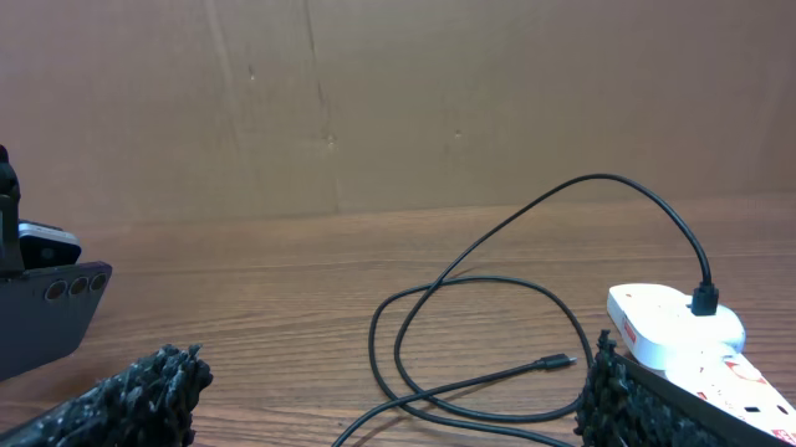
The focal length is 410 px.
fingertip-to-phone @ (51,297) distance (cm): 28
